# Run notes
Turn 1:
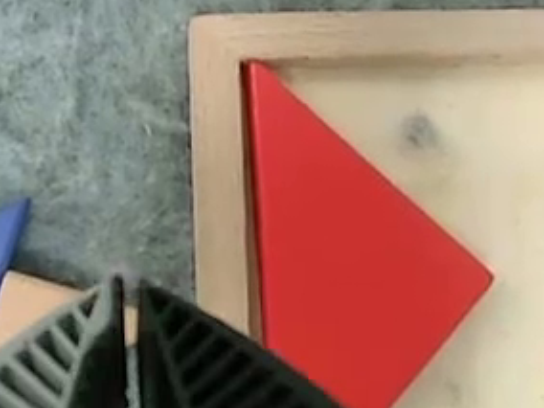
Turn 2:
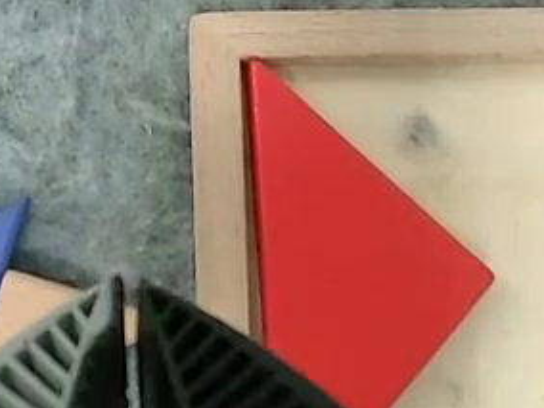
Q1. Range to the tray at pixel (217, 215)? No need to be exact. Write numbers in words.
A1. six inches

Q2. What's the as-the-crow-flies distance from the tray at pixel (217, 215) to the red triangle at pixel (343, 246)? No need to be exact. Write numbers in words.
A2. one inch

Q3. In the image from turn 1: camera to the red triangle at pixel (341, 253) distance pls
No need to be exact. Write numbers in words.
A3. six inches

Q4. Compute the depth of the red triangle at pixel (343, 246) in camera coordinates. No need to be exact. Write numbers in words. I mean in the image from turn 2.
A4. six inches

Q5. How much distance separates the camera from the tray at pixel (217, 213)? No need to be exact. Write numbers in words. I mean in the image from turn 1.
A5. six inches

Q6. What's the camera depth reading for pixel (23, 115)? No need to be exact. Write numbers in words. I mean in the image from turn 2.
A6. six inches

